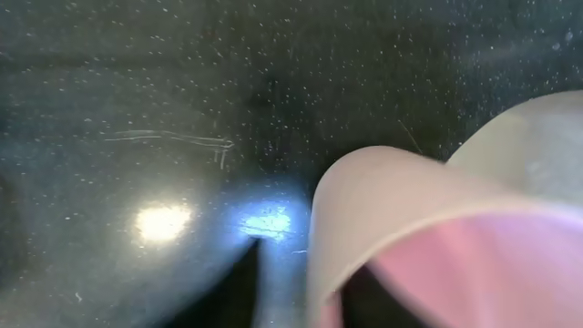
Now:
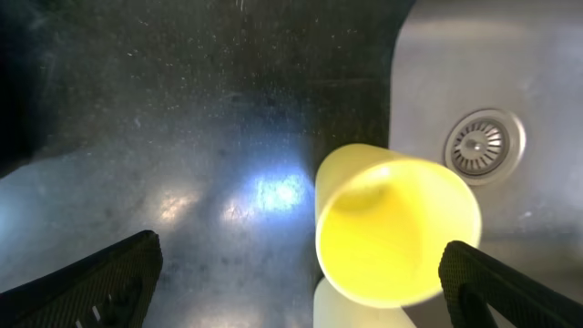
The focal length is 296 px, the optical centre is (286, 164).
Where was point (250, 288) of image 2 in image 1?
out of view
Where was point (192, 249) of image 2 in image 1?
out of view
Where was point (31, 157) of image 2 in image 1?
out of view
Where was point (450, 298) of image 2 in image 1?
on the gripper
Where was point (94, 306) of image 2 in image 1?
on the gripper
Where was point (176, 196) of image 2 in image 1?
out of view
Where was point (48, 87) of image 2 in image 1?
out of view
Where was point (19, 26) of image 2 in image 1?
out of view
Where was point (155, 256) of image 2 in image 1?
on the gripper
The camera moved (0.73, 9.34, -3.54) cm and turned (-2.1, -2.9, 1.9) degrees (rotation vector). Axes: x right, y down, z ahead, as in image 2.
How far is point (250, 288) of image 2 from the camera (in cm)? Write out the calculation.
Same point in image 1: out of view, so can't triangulate
Depth by eye ≈ 23.0 cm
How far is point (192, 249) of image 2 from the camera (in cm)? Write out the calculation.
Same point in image 1: out of view, so can't triangulate
Depth by eye ≈ 21.7 cm
